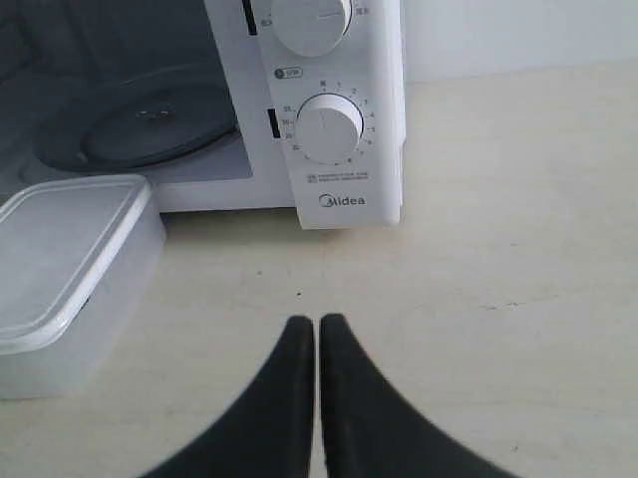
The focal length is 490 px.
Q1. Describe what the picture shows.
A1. A Midea microwave with two round knobs stands on a pale wood-look surface beside a whitish rectangular container, with dark gripper fingers at the bottom edge.

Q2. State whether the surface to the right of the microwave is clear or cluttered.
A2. Clear

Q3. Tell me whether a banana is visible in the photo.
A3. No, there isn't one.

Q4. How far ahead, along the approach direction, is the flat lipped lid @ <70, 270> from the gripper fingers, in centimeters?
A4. That'd be 21.1 cm.

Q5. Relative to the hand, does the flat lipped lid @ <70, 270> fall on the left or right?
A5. Left, I think.

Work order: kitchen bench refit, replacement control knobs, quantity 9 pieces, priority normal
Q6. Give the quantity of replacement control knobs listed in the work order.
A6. 9 pieces

